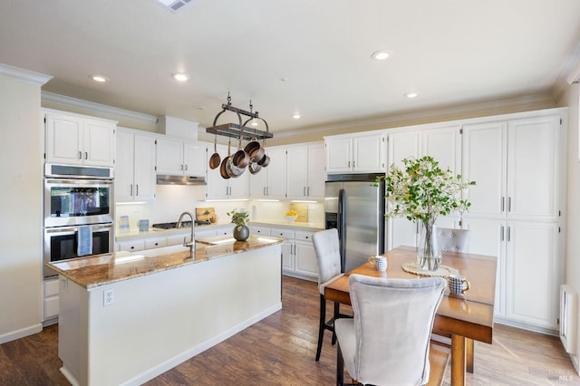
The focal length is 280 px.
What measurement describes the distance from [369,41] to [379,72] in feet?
2.13

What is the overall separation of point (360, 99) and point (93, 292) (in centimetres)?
347

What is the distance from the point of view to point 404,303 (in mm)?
1399

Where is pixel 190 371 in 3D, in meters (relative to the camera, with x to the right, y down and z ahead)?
(-0.85, 1.52, 2.43)

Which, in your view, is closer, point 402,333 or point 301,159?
point 402,333

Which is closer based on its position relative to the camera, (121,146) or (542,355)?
(542,355)

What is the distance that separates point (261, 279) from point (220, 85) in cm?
232

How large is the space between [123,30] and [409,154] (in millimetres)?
3453

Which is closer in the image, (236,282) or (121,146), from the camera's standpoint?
(236,282)

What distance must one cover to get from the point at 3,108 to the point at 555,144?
574 centimetres

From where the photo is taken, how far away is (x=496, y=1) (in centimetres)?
179

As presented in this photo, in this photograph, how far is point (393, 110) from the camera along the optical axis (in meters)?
4.24

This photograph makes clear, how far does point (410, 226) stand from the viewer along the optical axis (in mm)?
3865

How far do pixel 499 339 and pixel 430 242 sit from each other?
1.78 meters

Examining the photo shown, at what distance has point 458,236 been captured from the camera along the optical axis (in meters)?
3.14

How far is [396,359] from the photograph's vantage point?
1482mm

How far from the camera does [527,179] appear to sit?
10.5 feet

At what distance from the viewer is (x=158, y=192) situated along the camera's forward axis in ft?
15.9

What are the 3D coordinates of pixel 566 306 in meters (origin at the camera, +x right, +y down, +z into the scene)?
(2.62, 1.08, 2.69)

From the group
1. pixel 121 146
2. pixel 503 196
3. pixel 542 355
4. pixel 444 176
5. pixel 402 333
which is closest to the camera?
pixel 402 333

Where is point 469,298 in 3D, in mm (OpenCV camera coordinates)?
(1121, 658, 1769)

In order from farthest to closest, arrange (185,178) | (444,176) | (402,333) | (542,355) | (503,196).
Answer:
(185,178) → (503,196) → (542,355) → (444,176) → (402,333)

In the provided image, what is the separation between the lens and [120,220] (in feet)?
14.1
